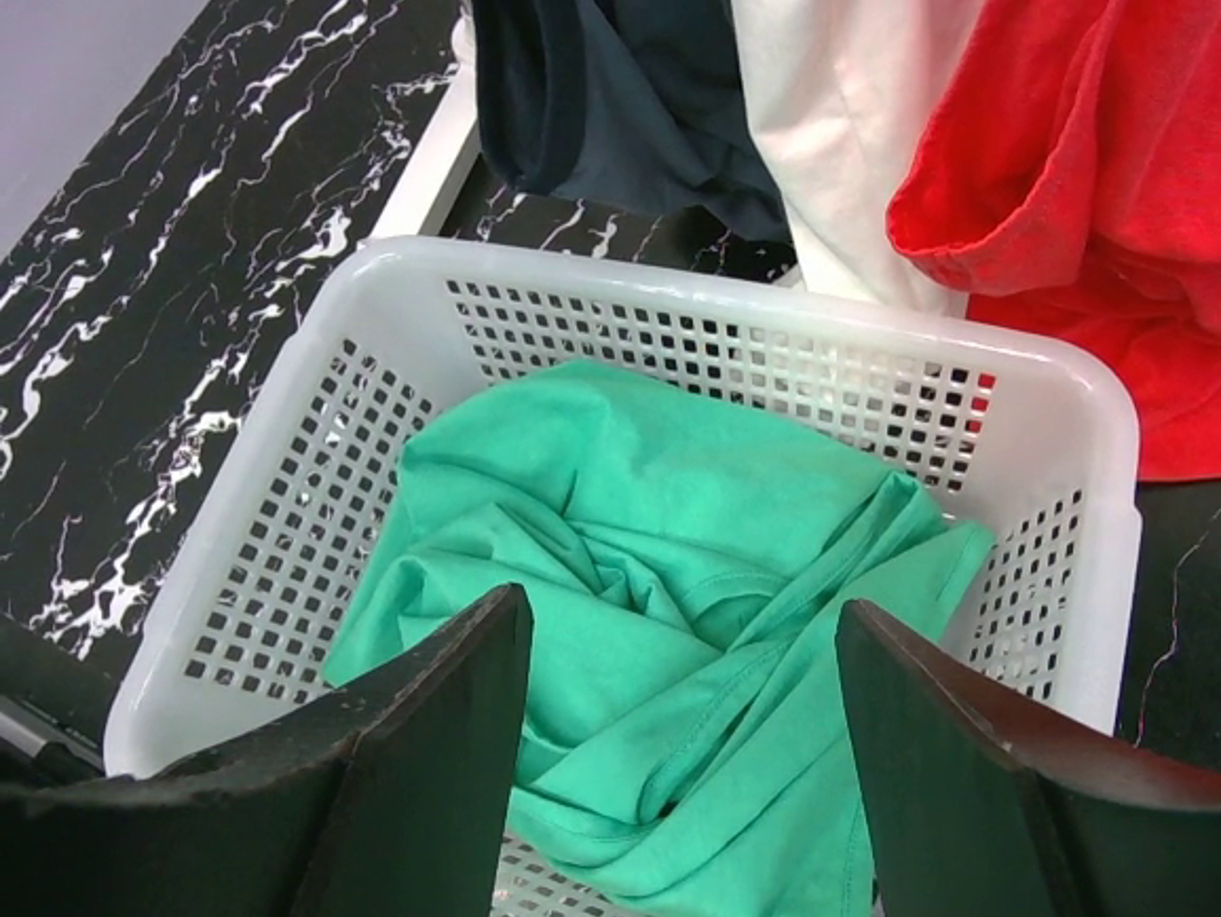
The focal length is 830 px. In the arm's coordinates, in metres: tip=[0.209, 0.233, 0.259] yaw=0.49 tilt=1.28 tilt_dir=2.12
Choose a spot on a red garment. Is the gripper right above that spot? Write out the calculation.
Red garment: pixel (1133, 170)
Where the gripper would land: (766, 734)
Gap right in the picture ≈ 0.122 m
Gap up in the picture ≈ 0.141 m
Picture right, in the arm's axes = (cos(yaw), sin(yaw)) = (cos(0.49), sin(0.49)) = (0.882, 0.471)
Picture up, in the arm's axes = (-sin(yaw), cos(yaw)) = (-0.471, 0.882)
Move = gap right × picture right + gap up × picture up = 0.122 × (0.882, 0.471) + 0.141 × (-0.471, 0.882) = (0.041, 0.182) m
Target = tip + move = (0.209, 0.233) + (0.041, 0.182) = (0.250, 0.415) m
Distance to move = √(0.041² + 0.182²) = 0.187 m
Lined up (within 0.02 m)? 0.187 ≥ 0.02, so no
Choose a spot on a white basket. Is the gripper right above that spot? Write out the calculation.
White basket: pixel (1010, 423)
Where the gripper would land: (766, 734)
Gap right in the picture ≈ 0.102 m
Gap up in the picture ≈ 0.123 m
Picture right, in the arm's axes = (cos(yaw), sin(yaw)) = (cos(0.49), sin(0.49)) = (0.882, 0.471)
Picture up, in the arm's axes = (-sin(yaw), cos(yaw)) = (-0.471, 0.882)
Move = gap right × picture right + gap up × picture up = 0.102 × (0.882, 0.471) + 0.123 × (-0.471, 0.882) = (0.032, 0.157) m
Target = tip + move = (0.209, 0.233) + (0.032, 0.157) = (0.241, 0.390) m
Distance to move = √(0.032² + 0.157²) = 0.160 m
Lined up (within 0.02 m)? 0.160 ≥ 0.02, so no
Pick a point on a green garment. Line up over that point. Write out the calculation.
Green garment: pixel (687, 535)
Where the gripper would land: (766, 734)
Gap right in the picture ≈ -0.030 m
Gap up in the picture ≈ 0.083 m
Picture right, in the arm's axes = (cos(yaw), sin(yaw)) = (cos(0.49), sin(0.49)) = (0.882, 0.471)
Picture up, in the arm's axes = (-sin(yaw), cos(yaw)) = (-0.471, 0.882)
Move = gap right × picture right + gap up × picture up = -0.030 × (0.882, 0.471) + 0.083 × (-0.471, 0.882) = (-0.066, 0.059) m
Target = tip + move = (0.209, 0.233) + (-0.066, 0.059) = (0.143, 0.292) m
Distance to move = √((-0.066)² + 0.059²) = 0.089 m
Lined up before moving (within 0.02 m)? 0.089 ≥ 0.02, so no
